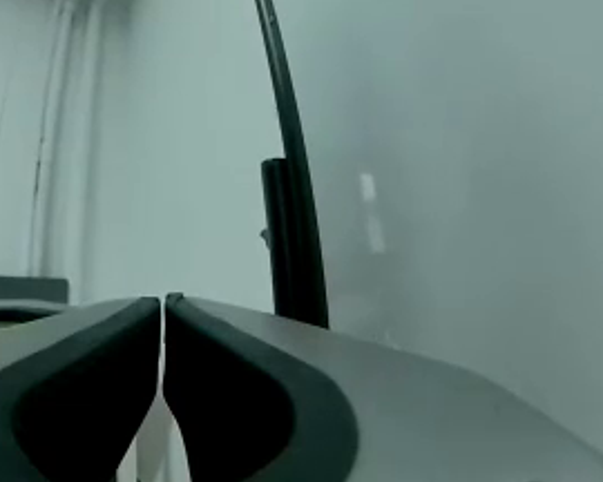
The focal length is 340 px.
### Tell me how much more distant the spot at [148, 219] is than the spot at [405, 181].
roughly 1.06 m

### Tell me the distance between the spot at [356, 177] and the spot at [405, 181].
roughly 0.03 m

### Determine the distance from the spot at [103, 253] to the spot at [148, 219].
roughly 0.36 m

